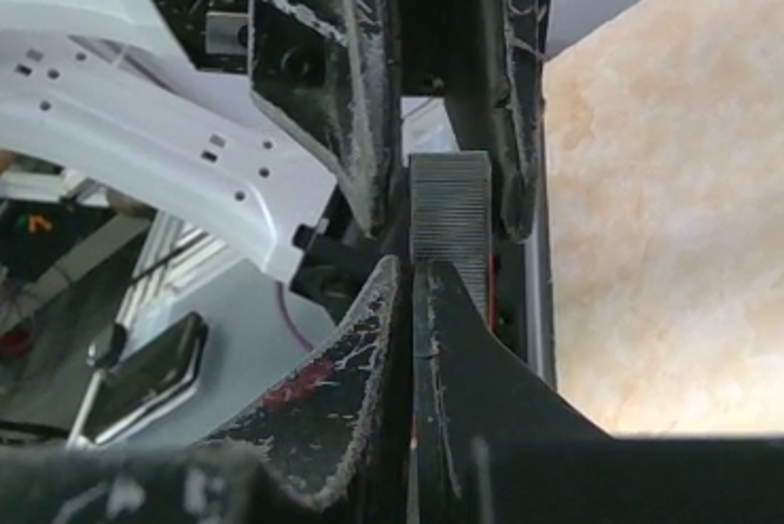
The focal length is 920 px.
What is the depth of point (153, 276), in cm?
106.6
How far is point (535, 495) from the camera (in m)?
0.033
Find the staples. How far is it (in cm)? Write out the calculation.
Location: (452, 206)
Opposite edges: (411, 238), (491, 235)
Size in the image = √((491 − 411)² + (238 − 235)²) = 80 px
Real size ≈ 1.3 cm
Distance = focal length × real size / size in the image = 920 × 1.3 / 80 = 14.9 cm
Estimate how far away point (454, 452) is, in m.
0.072
